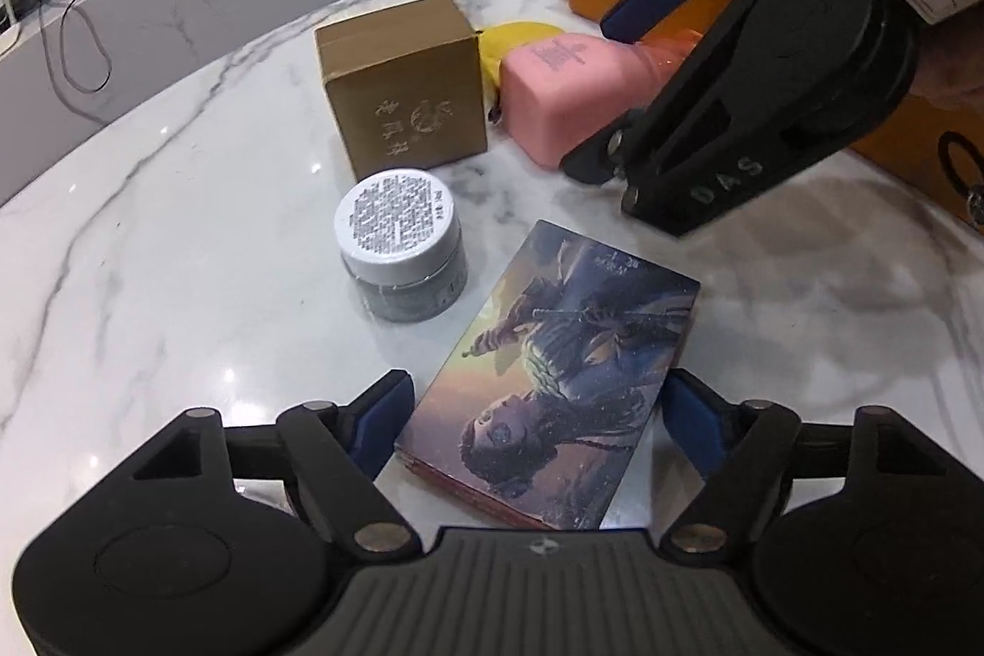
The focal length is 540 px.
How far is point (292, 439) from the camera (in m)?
0.083
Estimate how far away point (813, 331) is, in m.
0.176
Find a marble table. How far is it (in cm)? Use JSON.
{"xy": [145, 241], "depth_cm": 20.0}
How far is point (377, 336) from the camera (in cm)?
17.6
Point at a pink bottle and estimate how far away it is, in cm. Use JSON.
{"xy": [563, 89], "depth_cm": 19.3}
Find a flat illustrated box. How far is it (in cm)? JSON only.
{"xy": [563, 370], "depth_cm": 13.9}
